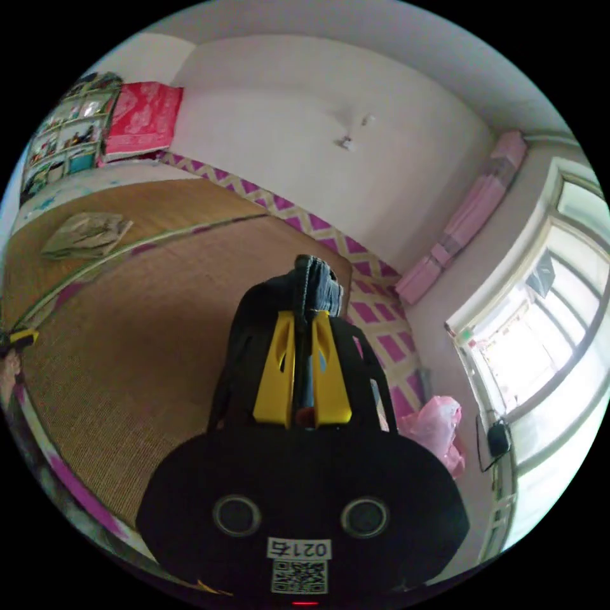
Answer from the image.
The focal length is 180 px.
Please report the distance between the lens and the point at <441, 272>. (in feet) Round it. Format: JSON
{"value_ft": 4}
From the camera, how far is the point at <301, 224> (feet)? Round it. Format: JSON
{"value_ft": 5}
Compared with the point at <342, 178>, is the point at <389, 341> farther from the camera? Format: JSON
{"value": false}
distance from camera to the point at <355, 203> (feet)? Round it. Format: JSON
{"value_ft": 5}
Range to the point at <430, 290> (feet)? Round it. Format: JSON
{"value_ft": 4}
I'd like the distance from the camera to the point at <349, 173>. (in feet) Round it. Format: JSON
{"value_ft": 4}
